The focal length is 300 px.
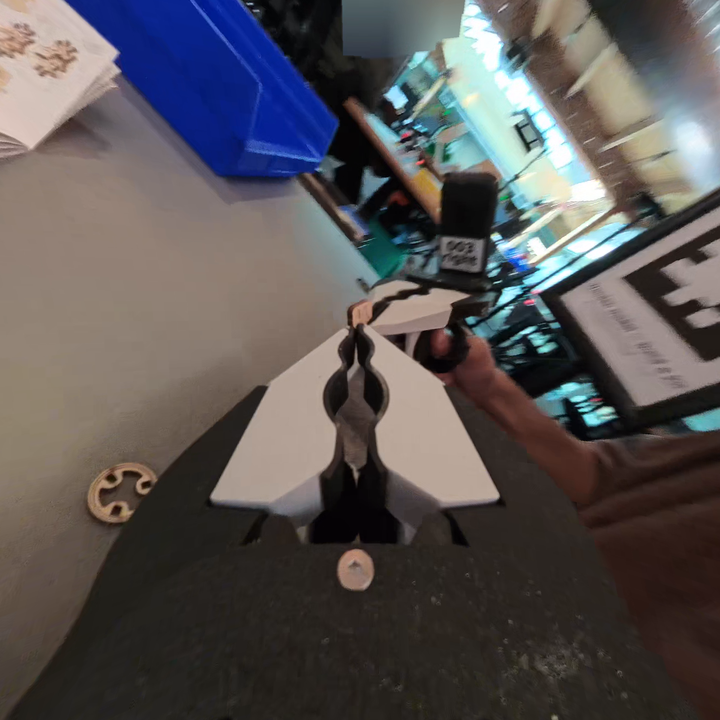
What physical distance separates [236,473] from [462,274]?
0.270 metres

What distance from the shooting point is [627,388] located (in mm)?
353

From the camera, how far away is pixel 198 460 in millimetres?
72

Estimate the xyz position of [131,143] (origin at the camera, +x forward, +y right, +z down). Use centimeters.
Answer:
(26.4, -19.9, -18.9)

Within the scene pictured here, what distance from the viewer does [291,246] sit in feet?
1.195

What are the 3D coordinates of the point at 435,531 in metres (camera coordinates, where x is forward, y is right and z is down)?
(0.058, 0.015, 0.033)

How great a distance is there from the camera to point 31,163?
0.189 metres

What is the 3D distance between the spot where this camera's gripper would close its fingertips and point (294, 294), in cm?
18.6

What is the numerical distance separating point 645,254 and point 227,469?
554 mm

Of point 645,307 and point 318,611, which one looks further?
point 645,307

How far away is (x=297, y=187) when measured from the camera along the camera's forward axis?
482mm

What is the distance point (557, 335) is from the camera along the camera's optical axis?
2443 millimetres

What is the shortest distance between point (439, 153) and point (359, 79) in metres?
1.150

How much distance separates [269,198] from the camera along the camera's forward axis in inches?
15.42

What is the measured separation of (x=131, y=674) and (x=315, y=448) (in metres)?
0.045

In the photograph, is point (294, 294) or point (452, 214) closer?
point (452, 214)

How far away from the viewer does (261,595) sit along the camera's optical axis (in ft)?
0.153

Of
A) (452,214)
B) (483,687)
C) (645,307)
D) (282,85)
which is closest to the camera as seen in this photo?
(483,687)

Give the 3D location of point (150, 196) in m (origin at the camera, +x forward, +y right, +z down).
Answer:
(0.247, -0.171, -0.134)

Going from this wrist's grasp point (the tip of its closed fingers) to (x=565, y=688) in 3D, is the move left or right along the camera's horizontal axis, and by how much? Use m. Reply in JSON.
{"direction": "right", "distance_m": 0.026}

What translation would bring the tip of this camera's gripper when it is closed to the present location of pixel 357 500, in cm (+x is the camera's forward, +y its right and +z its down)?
(6.1, -0.1, 11.4)

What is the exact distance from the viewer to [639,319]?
0.375 m

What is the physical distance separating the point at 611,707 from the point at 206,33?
0.427 m

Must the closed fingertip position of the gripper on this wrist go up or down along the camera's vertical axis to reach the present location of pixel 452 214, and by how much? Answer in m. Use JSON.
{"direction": "up", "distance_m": 0.109}

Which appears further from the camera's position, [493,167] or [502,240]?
[502,240]

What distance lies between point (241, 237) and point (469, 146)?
5.651 meters

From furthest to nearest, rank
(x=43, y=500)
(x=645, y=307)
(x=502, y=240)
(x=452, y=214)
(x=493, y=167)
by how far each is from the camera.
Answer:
(x=502, y=240) > (x=493, y=167) > (x=645, y=307) > (x=452, y=214) > (x=43, y=500)
